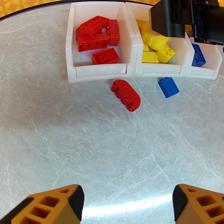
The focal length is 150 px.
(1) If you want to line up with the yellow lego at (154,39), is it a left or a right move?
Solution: Looks like right.
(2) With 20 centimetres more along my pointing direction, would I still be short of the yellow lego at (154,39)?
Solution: Yep.
